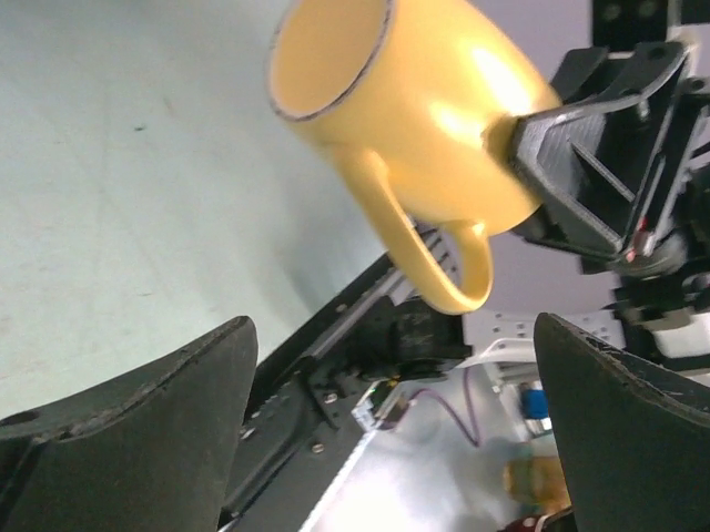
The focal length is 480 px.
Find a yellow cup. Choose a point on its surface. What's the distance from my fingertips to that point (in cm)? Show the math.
Where the fingertips would meet: at (394, 324), depth ≈ 14.9 cm
Yellow cup: at (405, 83), depth ≈ 13.2 cm
Ahead = object depth − fingertip depth = 13.2 − 14.9 = -1.7 cm
Right of the fingertips ≈ 0.3 cm
Down from the fingertips ≈ -6.9 cm
Distance = √(ahead² + right² + down²) = √((-1.7)² + 0.3² + (-6.9)²) = 7.1 cm
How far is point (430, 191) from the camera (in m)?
0.160
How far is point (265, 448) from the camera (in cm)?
45.6
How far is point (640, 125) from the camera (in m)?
0.205
